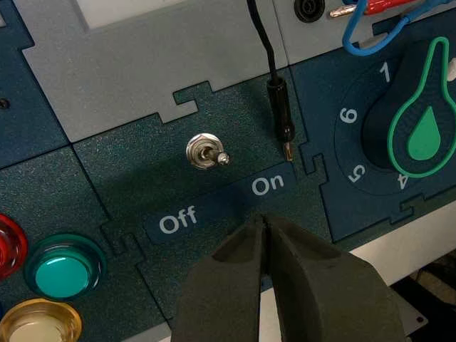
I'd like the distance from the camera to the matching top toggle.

Roughly 14 cm

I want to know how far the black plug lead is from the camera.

Roughly 13 cm

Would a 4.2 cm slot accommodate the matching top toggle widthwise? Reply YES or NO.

YES

